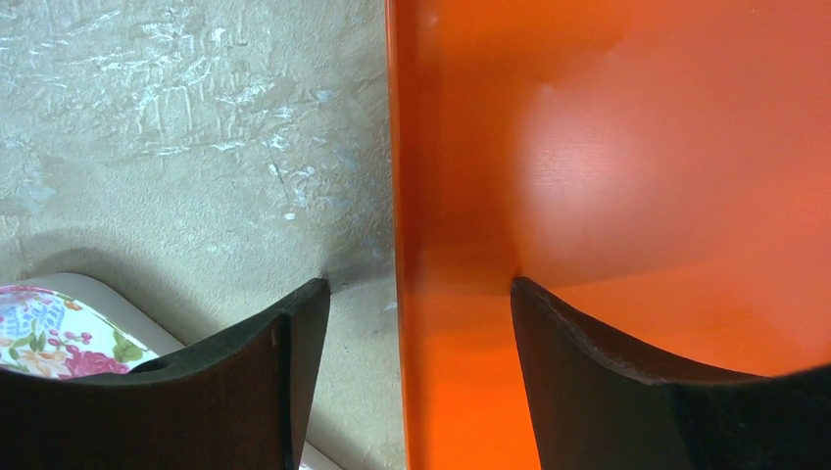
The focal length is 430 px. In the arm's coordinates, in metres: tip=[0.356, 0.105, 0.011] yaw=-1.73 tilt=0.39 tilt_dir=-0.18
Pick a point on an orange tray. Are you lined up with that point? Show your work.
Orange tray: pixel (612, 122)
Spot straight below the gripper: (419, 284)
Error right in the image ≈ 0.056 m
Error up in the image ≈ 0.058 m
Image right, in the arm's axes = (cos(yaw), sin(yaw)) = (cos(-1.73), sin(-1.73)) = (-0.159, -0.987)
Image up, in the arm's axes = (-sin(yaw), cos(yaw)) = (0.987, -0.159)
Move = error right × image right + error up × image up = 0.056 × (-0.159, -0.987) + 0.058 × (0.987, -0.159) = (0.048, -0.064) m
New position = tip + move = (0.356, 0.105) + (0.048, -0.064) = (0.404, 0.041) m
Distance to move = √(0.048² + (-0.064)²) = 0.080 m
Lined up (within 0.02 m)? 0.080 ≥ 0.02, so no
